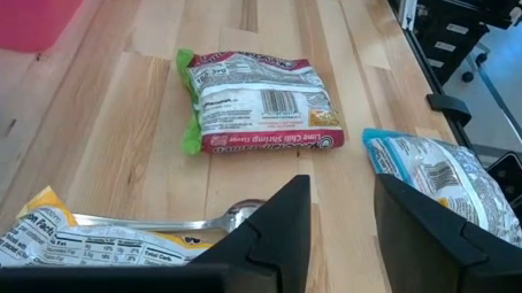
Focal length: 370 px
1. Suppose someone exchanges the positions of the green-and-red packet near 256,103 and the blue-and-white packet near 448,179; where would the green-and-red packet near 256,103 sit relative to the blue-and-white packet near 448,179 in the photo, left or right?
Right
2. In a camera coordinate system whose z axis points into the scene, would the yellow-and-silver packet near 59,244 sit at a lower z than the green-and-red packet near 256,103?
Yes
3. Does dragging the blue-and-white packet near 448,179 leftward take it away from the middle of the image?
No
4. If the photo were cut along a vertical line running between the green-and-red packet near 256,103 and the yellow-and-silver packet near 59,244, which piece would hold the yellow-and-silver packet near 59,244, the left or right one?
Left
